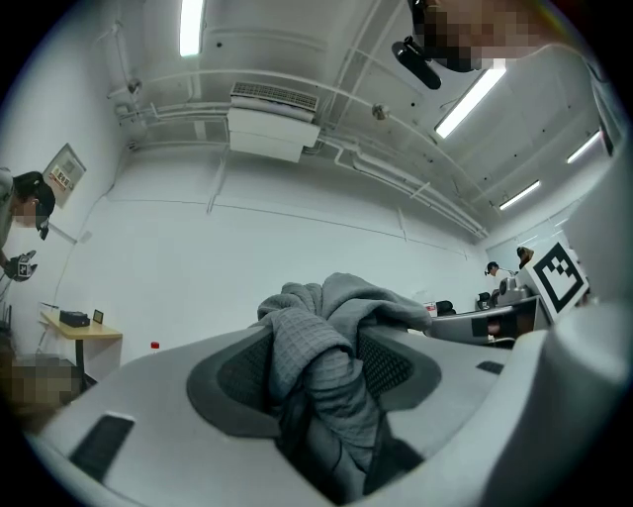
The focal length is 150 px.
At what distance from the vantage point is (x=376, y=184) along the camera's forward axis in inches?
98.95

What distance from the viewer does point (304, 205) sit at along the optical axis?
182.8cm

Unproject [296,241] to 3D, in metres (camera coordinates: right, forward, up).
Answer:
(-0.209, 1.589, 0.121)

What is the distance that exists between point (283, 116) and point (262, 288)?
1813 millimetres

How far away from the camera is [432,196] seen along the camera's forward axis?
2.19 m

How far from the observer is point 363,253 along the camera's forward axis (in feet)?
6.00

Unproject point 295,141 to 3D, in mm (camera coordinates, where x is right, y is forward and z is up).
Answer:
(-240, 1515, 1309)

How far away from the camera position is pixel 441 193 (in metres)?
2.13

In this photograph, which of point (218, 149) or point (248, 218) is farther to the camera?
point (218, 149)

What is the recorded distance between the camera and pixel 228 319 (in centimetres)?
113.3

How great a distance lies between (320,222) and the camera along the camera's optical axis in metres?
1.77

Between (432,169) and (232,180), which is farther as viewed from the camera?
(432,169)

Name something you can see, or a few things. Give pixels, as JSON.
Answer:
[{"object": "grey cloth", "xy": [331, 315]}]

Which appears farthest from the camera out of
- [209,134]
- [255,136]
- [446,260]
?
[446,260]

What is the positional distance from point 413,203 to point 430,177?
65.0 centimetres

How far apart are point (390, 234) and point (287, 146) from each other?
73.34 inches

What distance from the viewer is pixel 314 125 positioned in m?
1.37

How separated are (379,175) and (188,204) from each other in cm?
240.4
